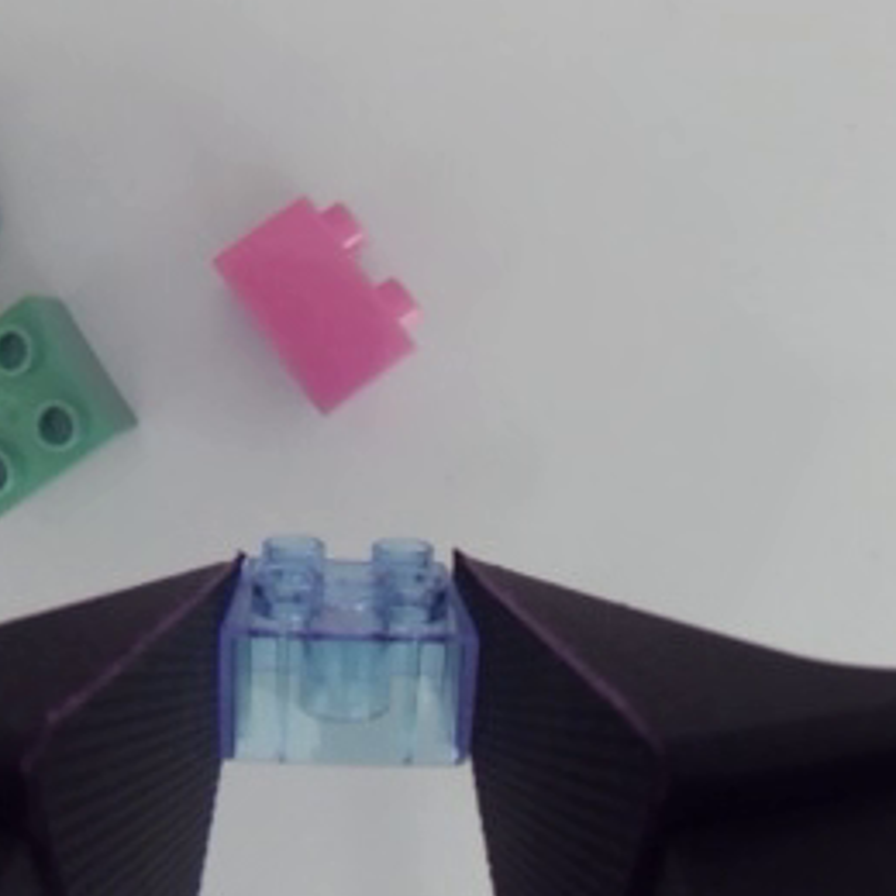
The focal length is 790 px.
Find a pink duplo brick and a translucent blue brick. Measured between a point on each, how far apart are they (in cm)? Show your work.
Pink duplo brick: at (332, 315), depth ≈ 12.7 cm
Translucent blue brick: at (346, 632), depth ≈ 8.9 cm
Gap across the image ≈ 4.0 cm
Depth gap = 12.7 - 8.9 = 3.8 cm
Total distance = √(gap across the image² + depth gap²) = √(4.0² + 3.8²) = 5.5 cm
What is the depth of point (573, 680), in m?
0.058
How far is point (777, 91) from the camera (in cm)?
16.0
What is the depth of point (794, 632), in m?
0.164
